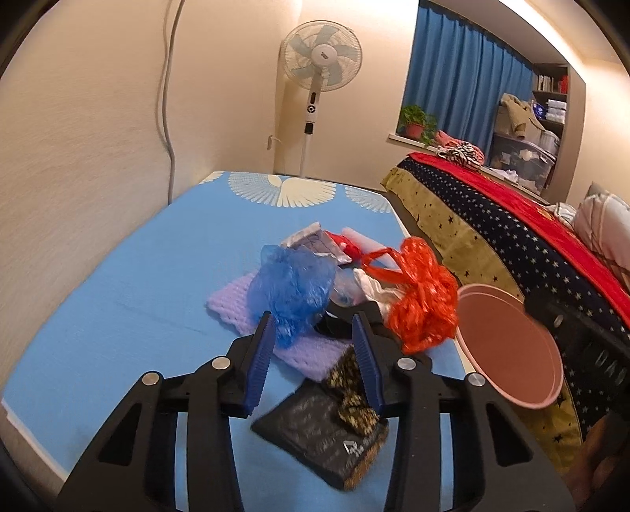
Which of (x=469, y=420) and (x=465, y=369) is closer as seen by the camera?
(x=469, y=420)

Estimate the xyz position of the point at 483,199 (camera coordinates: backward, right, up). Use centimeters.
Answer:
(-51.3, 44.3, 15.2)

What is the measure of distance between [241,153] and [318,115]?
82.9cm

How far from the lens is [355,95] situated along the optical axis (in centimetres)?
129.7

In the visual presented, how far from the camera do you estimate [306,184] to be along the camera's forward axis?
58.6 centimetres

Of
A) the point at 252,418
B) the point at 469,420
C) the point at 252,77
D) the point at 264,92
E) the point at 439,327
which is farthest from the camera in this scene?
the point at 264,92

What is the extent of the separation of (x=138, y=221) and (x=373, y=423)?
416 mm

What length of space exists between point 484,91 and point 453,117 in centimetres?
55.6

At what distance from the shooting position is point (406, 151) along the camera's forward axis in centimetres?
151.5

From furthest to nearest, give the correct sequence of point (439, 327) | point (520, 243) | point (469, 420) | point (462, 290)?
point (520, 243) > point (462, 290) > point (439, 327) > point (469, 420)

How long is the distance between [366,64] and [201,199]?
4.763 feet

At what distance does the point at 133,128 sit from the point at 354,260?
14.94 inches

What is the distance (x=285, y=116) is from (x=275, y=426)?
1.627 m

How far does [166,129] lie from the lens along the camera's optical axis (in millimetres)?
316

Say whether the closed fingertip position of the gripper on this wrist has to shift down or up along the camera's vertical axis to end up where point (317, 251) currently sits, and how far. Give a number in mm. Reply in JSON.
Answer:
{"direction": "up", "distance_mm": 42}

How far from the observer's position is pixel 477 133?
1.843 m

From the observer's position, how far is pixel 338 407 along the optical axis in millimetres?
156

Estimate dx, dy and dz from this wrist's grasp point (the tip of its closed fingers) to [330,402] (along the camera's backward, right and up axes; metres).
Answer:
(-0.030, 0.012, -0.075)

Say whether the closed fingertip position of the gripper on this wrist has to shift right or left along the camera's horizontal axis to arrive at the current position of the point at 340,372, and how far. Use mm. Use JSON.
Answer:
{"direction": "right", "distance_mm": 20}

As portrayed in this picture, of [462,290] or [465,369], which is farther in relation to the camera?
[462,290]

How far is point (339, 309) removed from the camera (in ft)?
0.685

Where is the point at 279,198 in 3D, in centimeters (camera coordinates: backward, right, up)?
(-50.8, -7.7, 12.6)

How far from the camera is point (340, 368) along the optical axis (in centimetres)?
17.6

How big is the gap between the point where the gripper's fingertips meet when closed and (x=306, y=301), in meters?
0.050

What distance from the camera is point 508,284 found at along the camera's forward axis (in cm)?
38.8

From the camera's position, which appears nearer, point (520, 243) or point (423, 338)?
point (423, 338)

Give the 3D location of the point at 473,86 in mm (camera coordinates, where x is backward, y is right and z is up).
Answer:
(-1559, 1571, 1700)
